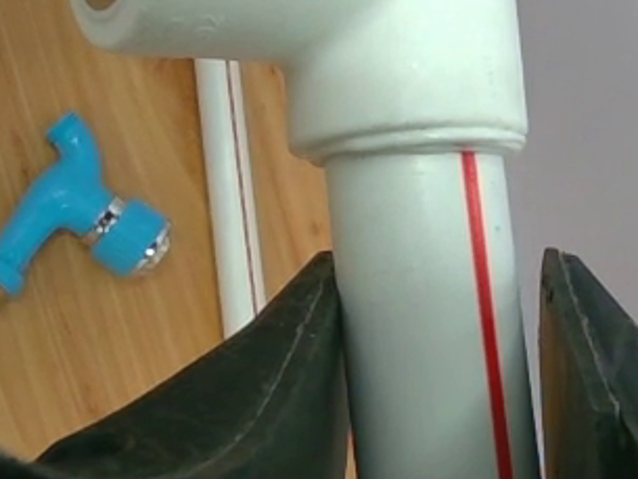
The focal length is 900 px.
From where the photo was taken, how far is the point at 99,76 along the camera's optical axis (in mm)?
509

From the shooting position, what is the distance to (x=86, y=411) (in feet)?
1.61

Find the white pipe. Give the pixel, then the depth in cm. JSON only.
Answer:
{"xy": [415, 220], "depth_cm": 11.4}

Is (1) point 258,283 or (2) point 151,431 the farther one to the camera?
(1) point 258,283

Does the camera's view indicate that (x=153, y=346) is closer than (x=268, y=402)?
No

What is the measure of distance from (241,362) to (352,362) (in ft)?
0.07

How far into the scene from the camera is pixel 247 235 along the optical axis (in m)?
0.53

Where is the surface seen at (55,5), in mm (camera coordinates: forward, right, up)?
(499, -140, 127)

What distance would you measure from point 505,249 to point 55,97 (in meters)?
0.42

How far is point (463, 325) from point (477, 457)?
1.6 cm

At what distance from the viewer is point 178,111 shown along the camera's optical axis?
1.756 ft

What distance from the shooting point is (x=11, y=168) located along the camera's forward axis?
47.8 centimetres

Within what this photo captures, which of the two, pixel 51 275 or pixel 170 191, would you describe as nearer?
pixel 51 275

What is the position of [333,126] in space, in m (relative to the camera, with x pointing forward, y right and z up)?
(0.115, 0.002, 0.014)

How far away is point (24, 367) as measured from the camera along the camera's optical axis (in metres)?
0.47

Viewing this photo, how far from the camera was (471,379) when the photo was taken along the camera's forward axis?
0.371 feet

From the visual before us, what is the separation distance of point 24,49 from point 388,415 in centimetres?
42.3

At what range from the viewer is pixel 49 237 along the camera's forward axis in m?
0.47
